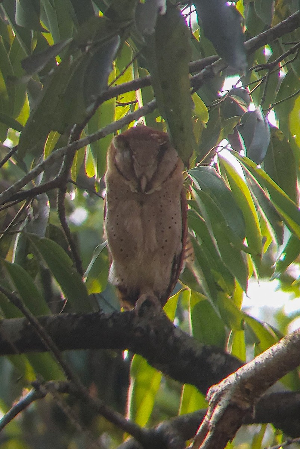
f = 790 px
- the dark leaf at pixel (174, 79) depth: 32.1 inches
- sensor-to-thin twig at pixel (62, 210) distance: 43.4 inches
- the surface at (190, 375) camera distance: 41.5 inches
- the surface at (118, 271) distance from lens: 50.0 inches
- the surface at (90, 79) depth value: 34.1 inches
- range the thin twig at pixel (62, 210) to the dark leaf at pixel (174, 79): 13.7 inches
